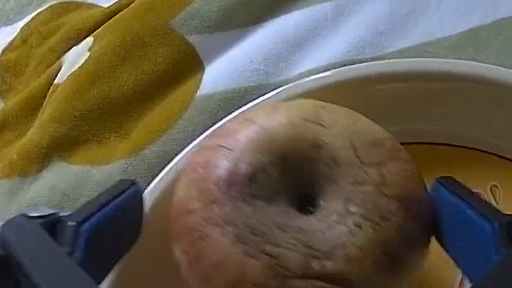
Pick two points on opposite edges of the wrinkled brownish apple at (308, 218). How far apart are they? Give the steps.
Real size ≈ 6.7 cm
Edge pixels: (166, 218), (432, 218)
Size in the image = 432 − 166 = 266 px
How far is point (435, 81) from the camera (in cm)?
18.1
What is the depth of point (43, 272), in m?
0.077
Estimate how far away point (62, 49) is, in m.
0.509
